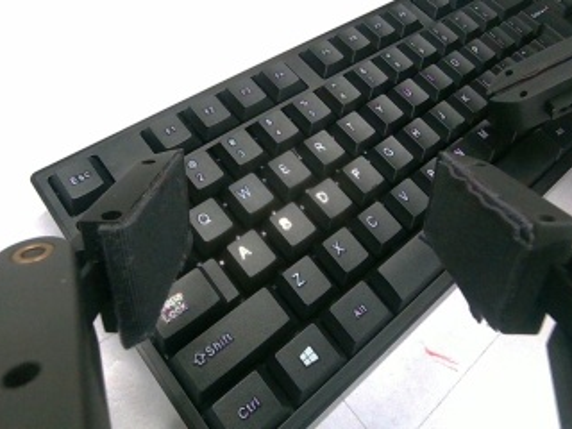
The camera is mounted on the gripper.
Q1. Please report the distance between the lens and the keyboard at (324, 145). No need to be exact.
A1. 16 centimetres

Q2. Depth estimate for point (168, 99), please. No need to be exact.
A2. 19 centimetres

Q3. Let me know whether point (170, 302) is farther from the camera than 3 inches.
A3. yes

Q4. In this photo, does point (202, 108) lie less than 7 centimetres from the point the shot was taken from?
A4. no

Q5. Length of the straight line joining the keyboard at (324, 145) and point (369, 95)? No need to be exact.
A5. 4 centimetres

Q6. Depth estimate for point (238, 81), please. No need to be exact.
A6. 17 centimetres

